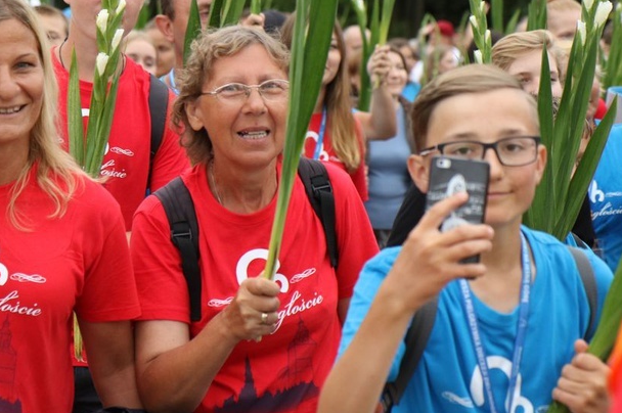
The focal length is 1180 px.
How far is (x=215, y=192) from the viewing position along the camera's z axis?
2.81m

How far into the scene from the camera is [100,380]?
268 cm

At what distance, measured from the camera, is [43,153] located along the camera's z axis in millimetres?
2638

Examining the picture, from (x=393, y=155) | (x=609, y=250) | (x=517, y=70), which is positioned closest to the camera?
(x=517, y=70)

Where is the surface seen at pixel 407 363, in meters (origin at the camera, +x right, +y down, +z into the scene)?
(0.16, 0.26, 1.99)

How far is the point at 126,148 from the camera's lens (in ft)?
11.3

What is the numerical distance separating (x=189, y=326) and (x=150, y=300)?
0.36 ft

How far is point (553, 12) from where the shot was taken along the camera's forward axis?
5081 millimetres

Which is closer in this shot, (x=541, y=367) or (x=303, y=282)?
(x=541, y=367)

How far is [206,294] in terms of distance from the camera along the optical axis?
8.73ft

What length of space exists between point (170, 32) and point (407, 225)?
2414 mm

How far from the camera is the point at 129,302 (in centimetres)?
261

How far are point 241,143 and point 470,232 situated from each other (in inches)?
45.6

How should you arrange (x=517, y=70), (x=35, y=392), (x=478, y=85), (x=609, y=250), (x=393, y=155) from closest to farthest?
(x=478, y=85)
(x=35, y=392)
(x=517, y=70)
(x=609, y=250)
(x=393, y=155)

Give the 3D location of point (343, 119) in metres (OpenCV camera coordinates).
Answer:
(0.13, -0.36, 4.92)

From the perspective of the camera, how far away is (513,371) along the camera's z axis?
1991 mm

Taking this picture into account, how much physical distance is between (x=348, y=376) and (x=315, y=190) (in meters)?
1.05

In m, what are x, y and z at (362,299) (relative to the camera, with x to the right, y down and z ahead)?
(0.09, 0.15, 1.95)

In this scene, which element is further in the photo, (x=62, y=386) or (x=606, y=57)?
(x=606, y=57)

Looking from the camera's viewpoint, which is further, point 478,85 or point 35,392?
point 35,392

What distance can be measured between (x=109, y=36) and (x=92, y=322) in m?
0.78

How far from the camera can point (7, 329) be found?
2.42 meters

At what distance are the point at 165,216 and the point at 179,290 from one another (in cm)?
18
